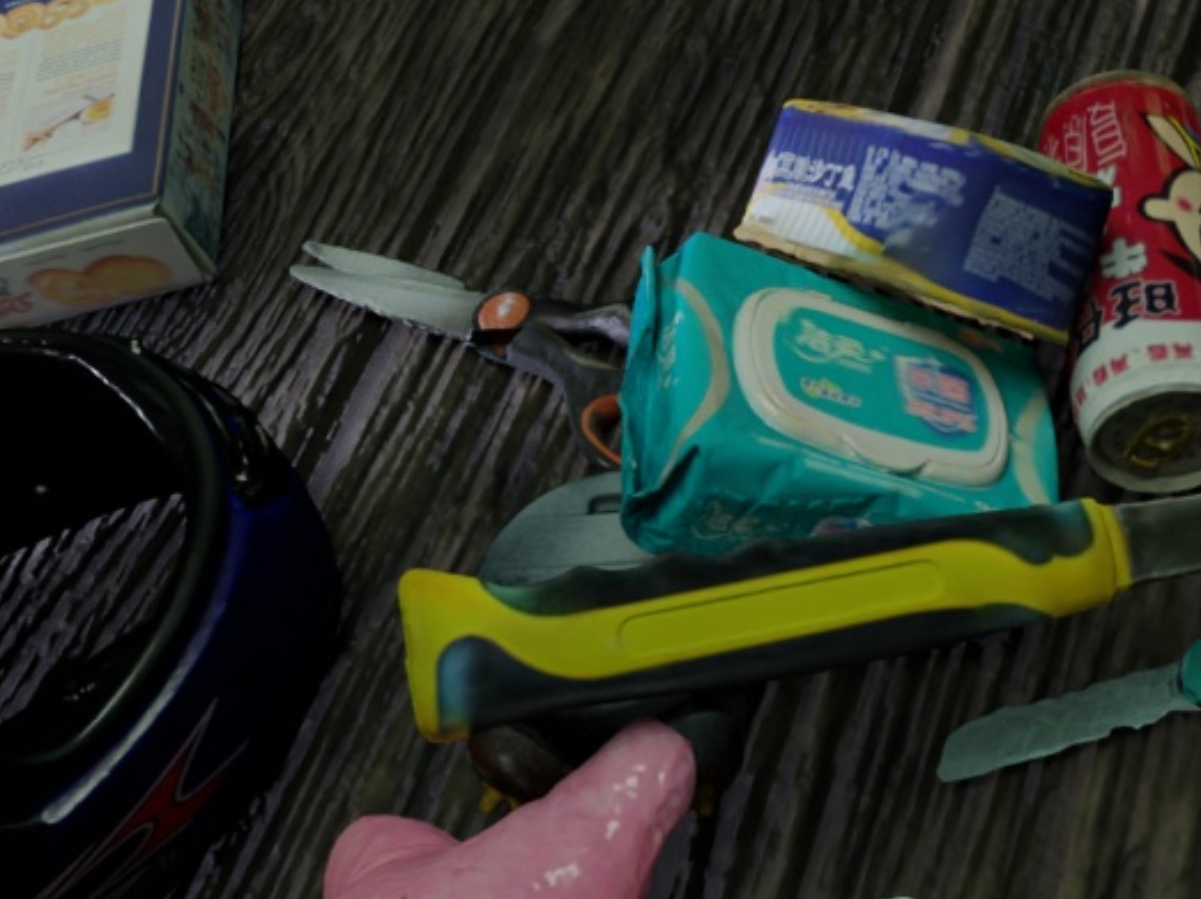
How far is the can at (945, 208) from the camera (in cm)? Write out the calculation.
Opposite edges: (766, 151), (1096, 266)
Real size ≈ 10.7 cm
Size in the image = sqrt((1096 - 766)^2 + (266 - 151)^2) = 349 px
Focal length ≈ 2110 px
Distance from the camera = focal length * real size / size in the image = 2110 * 10.7 / 349 = 64.7 cm
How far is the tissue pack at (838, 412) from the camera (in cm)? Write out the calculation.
Opposite edges: (618, 393), (1049, 393)
Real size ≈ 12.3 cm
Size in the image = 1049 - 618 = 431 px
Distance from the camera = focal length * real size / size in the image = 2110 * 12.3 / 431 = 60.2 cm
